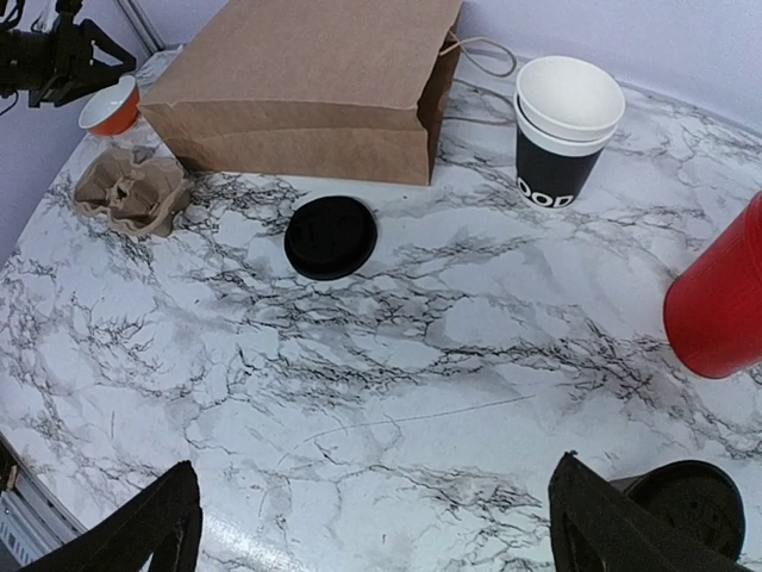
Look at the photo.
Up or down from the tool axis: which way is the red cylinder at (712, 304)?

Down

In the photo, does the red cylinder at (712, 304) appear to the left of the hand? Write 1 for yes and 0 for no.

0

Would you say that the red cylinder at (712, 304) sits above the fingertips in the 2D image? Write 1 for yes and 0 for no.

1

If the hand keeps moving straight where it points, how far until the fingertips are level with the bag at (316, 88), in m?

0.299 metres

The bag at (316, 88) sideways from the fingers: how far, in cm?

Left by 4.6 centimetres

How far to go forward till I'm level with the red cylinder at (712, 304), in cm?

13.5 centimetres

